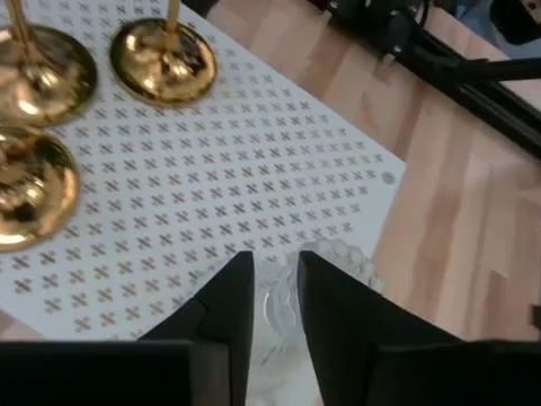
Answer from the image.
Camera-to-point column 89, row 80 range?
210 mm
Give the depth of point column 378, row 87 relative to the camera.
552 mm
What's the camera depth reading for point column 192, row 389?
35 mm
What's the camera depth reading for point column 268, row 139?
255 mm
So how far is point column 179, row 117 from point column 289, row 169?
81 mm
